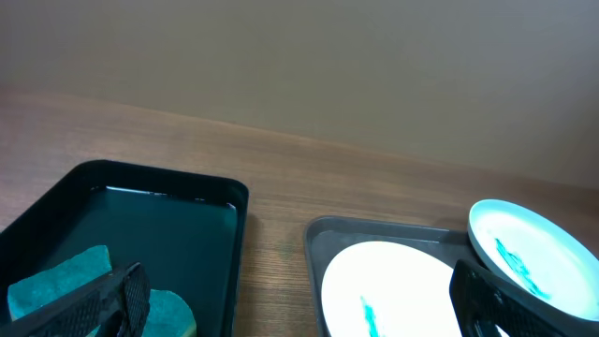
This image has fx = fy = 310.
Give the depth of the pale-blue plate at (529,262) relative to the camera.
(A) 25.8 centimetres
(B) 40.1 centimetres

B

camera to the surface at (518,203) distance pls
(A) 59.0 centimetres
(B) 186.9 centimetres
(C) 105.0 centimetres

A

Which lies at the greater depth: the surface at (387,49) or the surface at (176,235)?
(A) the surface at (176,235)
(B) the surface at (387,49)

B

